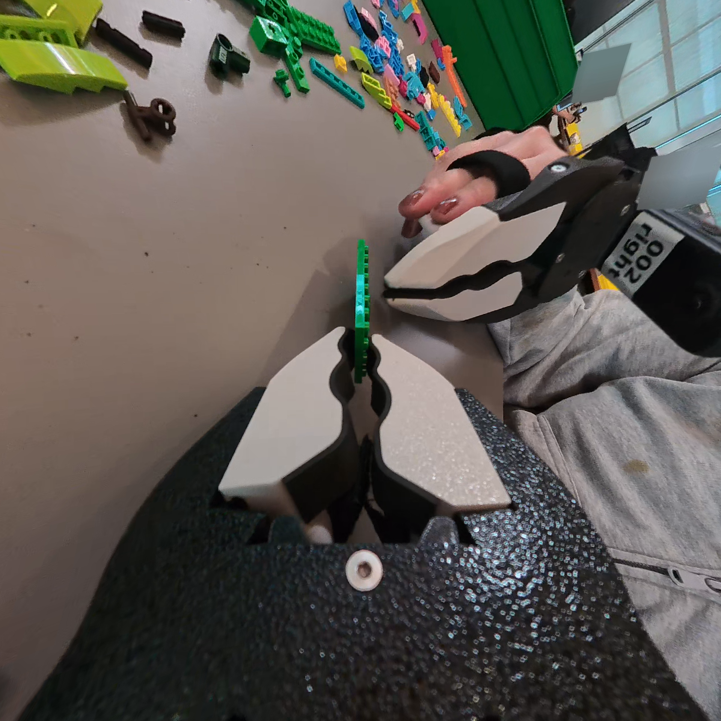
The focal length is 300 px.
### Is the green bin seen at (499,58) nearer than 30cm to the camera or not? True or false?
False.

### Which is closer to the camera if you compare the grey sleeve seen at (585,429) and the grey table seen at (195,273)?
The grey table.

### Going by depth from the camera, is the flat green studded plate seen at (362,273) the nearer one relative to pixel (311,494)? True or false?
False.

